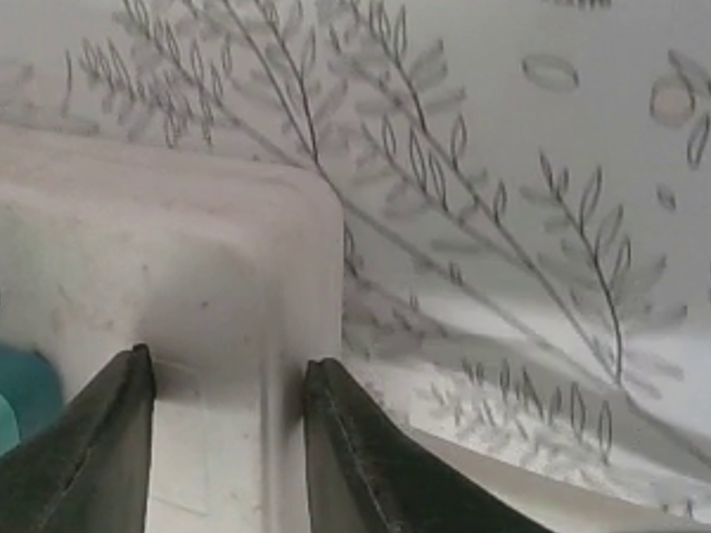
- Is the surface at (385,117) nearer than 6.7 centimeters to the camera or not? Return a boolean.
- false
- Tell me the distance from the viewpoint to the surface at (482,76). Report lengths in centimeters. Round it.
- 14 centimeters
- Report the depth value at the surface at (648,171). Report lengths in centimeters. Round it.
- 14 centimeters
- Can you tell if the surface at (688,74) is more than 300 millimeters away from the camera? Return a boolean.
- false
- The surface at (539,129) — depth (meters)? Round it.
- 0.14 meters
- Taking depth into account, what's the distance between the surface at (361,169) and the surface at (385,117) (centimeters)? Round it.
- 1 centimeter
